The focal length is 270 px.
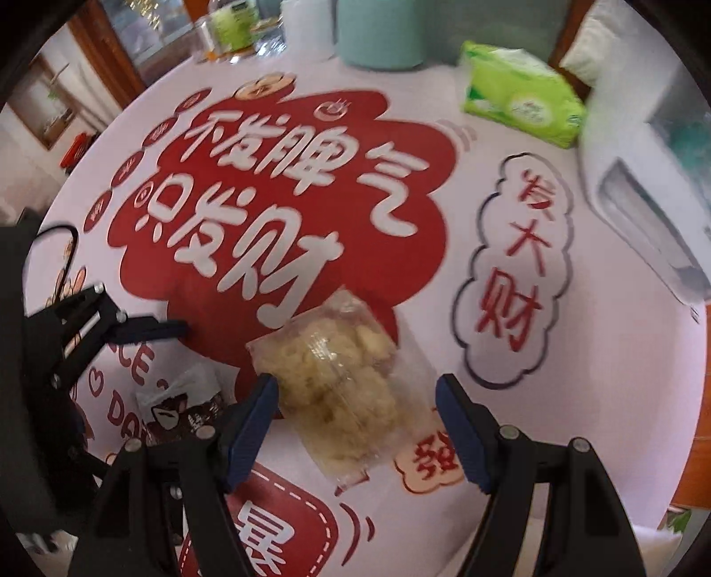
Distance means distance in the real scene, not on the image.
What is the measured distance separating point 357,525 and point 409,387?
0.091m

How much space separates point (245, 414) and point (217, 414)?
69 millimetres

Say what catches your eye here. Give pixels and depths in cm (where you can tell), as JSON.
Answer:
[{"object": "white printer", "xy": [644, 199]}, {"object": "green tissue pack", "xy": [520, 100], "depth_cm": 15.9}, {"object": "brown-and-grey snack packet", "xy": [186, 408], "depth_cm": 13.4}]

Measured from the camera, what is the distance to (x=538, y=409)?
0.132 metres

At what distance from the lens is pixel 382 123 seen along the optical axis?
0.197m

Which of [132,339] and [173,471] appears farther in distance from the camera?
[132,339]

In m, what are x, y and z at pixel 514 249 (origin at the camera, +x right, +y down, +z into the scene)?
(0.108, -0.038, 0.160)

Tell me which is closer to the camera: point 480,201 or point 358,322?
point 358,322

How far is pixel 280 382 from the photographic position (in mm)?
121

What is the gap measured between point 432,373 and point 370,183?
13.3 cm

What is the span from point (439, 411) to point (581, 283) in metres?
0.151

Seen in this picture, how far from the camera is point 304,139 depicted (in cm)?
19.4

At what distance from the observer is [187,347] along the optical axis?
0.152 m

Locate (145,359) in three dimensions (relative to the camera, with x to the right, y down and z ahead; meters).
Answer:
(-0.154, 0.039, 0.151)

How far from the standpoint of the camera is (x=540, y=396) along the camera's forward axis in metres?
0.134

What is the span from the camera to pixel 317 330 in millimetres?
125

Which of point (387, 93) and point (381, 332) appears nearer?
point (381, 332)

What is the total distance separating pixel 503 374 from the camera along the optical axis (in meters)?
0.140
